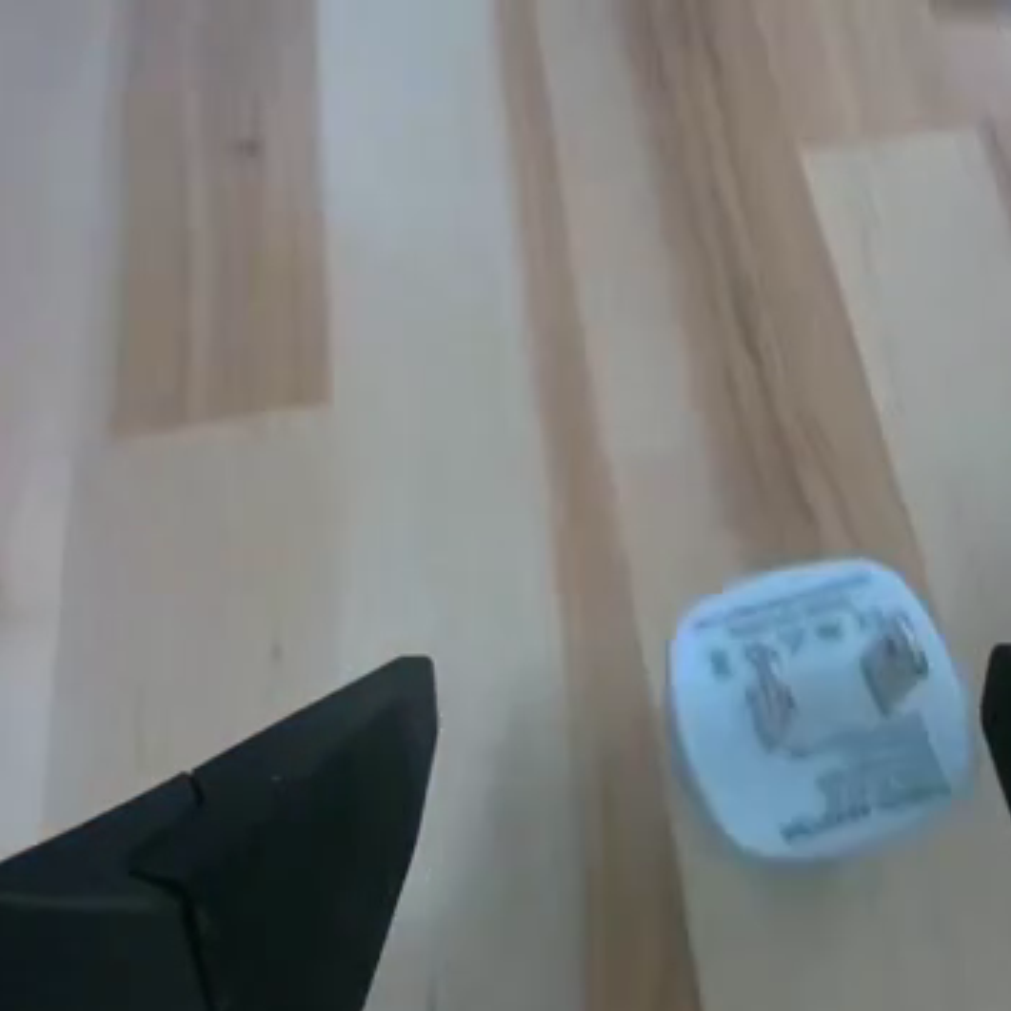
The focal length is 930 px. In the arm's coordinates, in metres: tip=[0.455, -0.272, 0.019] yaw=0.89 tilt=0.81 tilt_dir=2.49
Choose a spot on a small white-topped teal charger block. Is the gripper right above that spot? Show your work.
Small white-topped teal charger block: pixel (818, 703)
Where the gripper would land: (722, 684)
Gap right in the picture ≈ 0.009 m
Gap up in the picture ≈ -0.005 m
Picture right, in the arm's axes = (cos(yaw), sin(yaw)) = (cos(0.89), sin(0.89)) = (0.629, 0.777)
Picture up, in the arm's axes = (-sin(yaw), cos(yaw)) = (-0.777, 0.629)
Move = gap right * picture right + gap up * picture up = 0.009 * (0.629, 0.777) + (-0.005) * (-0.777, 0.629) = (0.010, 0.004) m
Target = tip + move = (0.455, -0.272) + (0.010, 0.004) = (0.465, -0.268) m
Length of the move = sqrt(0.010^2 + 0.004^2) = 0.011 m
Lined up (within 0.02 m)? 0.011 < 0.02, so yes
